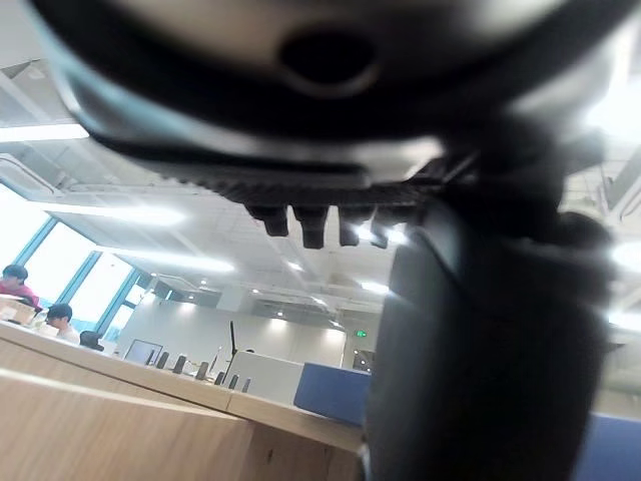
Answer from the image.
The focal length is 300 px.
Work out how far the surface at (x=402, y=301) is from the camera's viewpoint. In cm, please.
It's roughly 7.2 cm from the lens.
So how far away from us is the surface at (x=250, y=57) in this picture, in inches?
Roughly 1.8 in from the viewpoint.
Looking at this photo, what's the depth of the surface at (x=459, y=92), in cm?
The camera is 4.5 cm from the surface at (x=459, y=92).
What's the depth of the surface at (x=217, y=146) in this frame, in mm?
51 mm, roughly.
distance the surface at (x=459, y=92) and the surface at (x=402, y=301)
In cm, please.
Looks like 4.4 cm.
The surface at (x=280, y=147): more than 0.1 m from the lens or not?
nope
